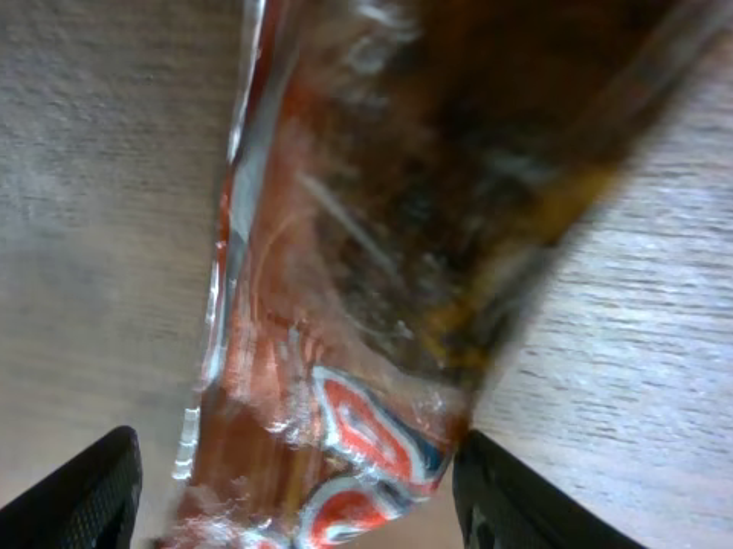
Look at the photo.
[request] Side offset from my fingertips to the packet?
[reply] Right 2.0 cm
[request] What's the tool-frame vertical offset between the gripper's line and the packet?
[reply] Up 6.3 cm
